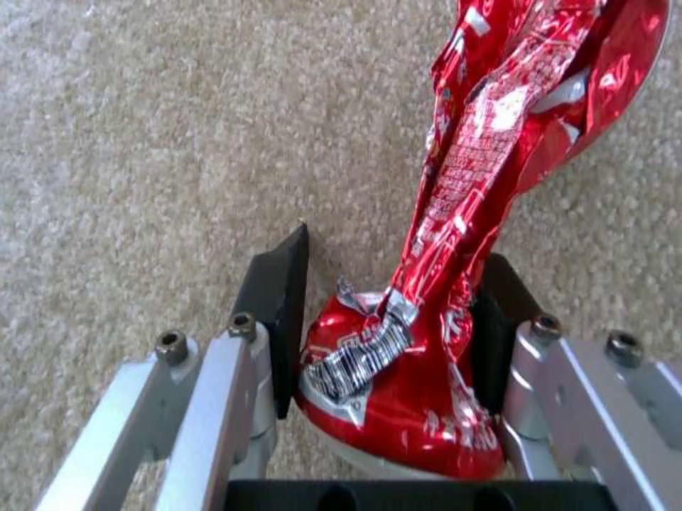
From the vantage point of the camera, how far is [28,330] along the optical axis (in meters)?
0.132

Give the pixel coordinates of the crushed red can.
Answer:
(418, 356)

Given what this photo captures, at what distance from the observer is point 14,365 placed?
0.129 m

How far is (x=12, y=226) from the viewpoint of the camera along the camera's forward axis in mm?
142

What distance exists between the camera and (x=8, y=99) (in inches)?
6.11

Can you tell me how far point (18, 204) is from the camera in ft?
0.470
